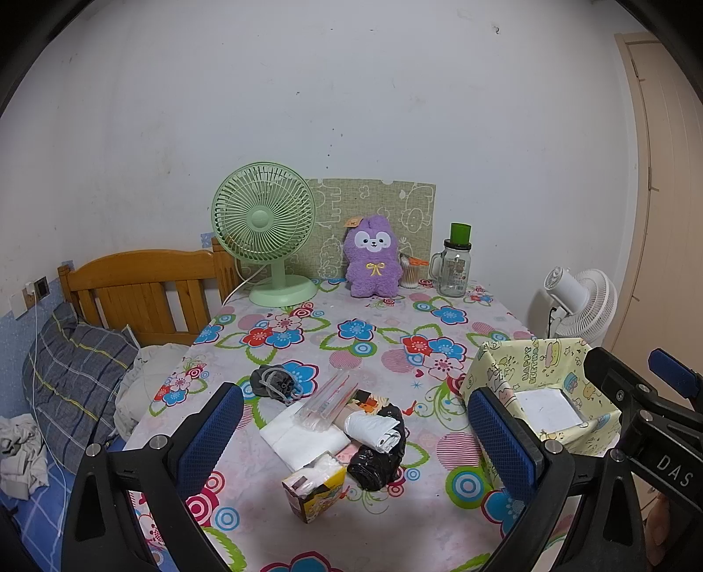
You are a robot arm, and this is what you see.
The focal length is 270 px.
Query: Width of the purple plush toy please. A rough figure will do. Tell me briefly.
Result: Edge to edge, the purple plush toy spans 12 centimeters.
Query: Which would the camera see as farther away: the green lid or the green fan? Answer in a sentence.
Result: In terms of distance to the camera, between the green lid and the green fan the larger belongs to the green lid.
Query: Is the purple plush toy nearer the camera than the white cloth located at (298, 445), or is it the reverse? Answer in a sentence.
Result: Comparing the purple plush toy with the white cloth located at (298, 445), the nearer to the camera is the white cloth.
